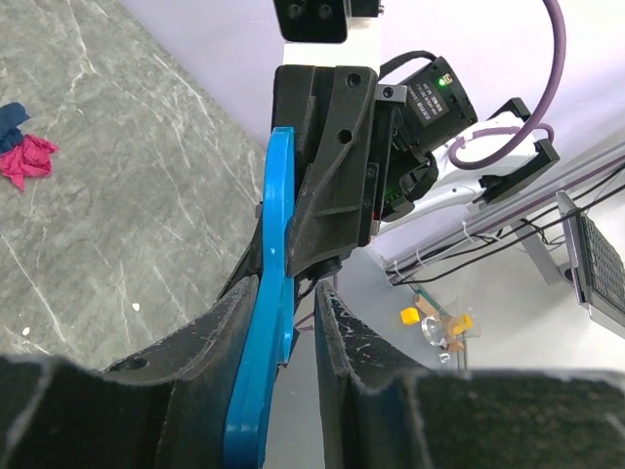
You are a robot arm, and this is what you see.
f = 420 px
Estimate how far from the lens pixel (131, 242) is. In inches, please. Return JSON.
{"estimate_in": 19}

At what distance from the camera does pixel (479, 232) appear, in inches? Return JSON.
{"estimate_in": 31}

Estimate the real-world distance between pixel (479, 232) and pixel (385, 32). In inches, please. Return JSON.
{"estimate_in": 15}

How far from the camera would you say pixel (184, 240) is, in inches? Return JSON.
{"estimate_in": 21}

What distance separates pixel (385, 32) from the camera, in inches? Return JSON.
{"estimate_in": 26}

Camera distance of pixel (26, 209), in inches? Return JSON.
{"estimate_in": 16}

